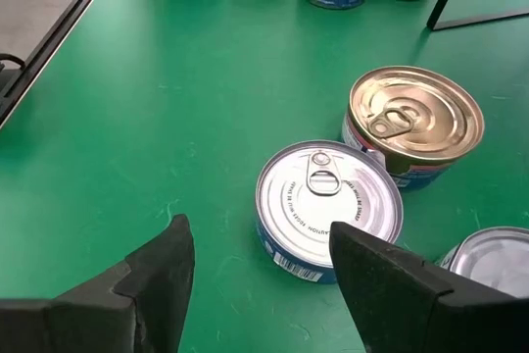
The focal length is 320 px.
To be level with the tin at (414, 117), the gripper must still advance 116 millimeters.
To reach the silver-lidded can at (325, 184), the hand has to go right.
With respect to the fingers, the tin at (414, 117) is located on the right.
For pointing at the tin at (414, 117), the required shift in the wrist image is up.
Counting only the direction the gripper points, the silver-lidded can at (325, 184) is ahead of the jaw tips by 88 millimeters.
